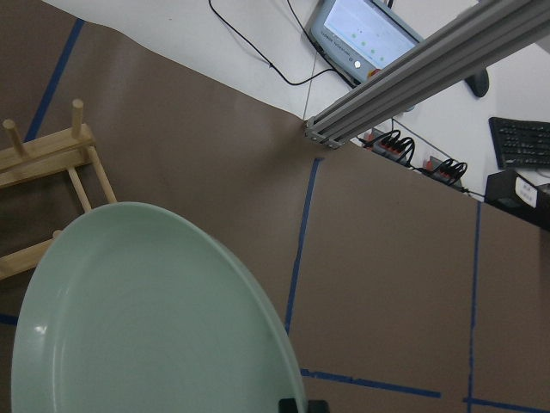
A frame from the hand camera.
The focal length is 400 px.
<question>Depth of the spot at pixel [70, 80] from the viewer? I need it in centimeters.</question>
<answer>It's about 53.5cm away.</answer>
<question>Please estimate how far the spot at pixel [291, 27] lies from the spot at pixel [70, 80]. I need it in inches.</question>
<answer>About 20.3in.</answer>
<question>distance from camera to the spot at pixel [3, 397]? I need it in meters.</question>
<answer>It's about 0.420m away.</answer>
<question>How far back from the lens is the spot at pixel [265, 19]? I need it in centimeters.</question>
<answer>Maybe 84.5cm.</answer>
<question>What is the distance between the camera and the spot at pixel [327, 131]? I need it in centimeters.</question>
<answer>The spot at pixel [327, 131] sits about 65.4cm away.</answer>
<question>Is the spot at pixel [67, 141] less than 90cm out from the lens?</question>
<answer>yes</answer>
